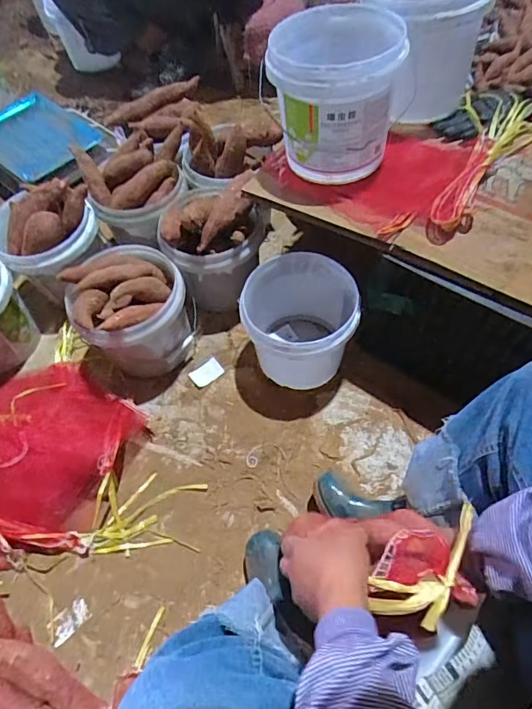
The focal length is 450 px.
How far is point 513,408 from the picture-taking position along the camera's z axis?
1.602 feet

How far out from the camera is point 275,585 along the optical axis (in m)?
0.642

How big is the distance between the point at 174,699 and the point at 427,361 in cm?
64.9

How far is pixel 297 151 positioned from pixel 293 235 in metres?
0.420

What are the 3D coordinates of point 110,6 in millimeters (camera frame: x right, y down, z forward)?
(-535, -1195, 1526)

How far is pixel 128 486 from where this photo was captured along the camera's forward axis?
0.841 metres

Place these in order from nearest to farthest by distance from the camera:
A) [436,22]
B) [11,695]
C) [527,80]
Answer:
[11,695]
[436,22]
[527,80]

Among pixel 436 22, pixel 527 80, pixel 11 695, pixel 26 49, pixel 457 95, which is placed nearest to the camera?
pixel 11 695

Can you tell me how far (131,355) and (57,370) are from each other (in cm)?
22.1

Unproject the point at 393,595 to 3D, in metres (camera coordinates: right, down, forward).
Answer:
(0.118, 0.223, 0.414)

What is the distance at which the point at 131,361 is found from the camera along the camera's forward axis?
874mm

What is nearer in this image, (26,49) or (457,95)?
(457,95)

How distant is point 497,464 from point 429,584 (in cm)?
16.1

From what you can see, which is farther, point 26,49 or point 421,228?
point 26,49

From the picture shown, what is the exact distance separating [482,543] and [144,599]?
1.809ft

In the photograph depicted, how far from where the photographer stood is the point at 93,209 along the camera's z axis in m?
0.959

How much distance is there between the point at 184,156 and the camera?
1106 millimetres

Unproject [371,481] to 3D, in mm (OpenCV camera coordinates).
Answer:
(191, 231, 812)

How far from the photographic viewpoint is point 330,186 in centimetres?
79.2

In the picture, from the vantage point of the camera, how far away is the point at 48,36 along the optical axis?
2102mm

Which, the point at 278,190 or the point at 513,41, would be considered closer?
the point at 278,190

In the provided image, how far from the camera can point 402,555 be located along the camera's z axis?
1.488 ft

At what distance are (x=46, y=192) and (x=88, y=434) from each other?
50.7 cm
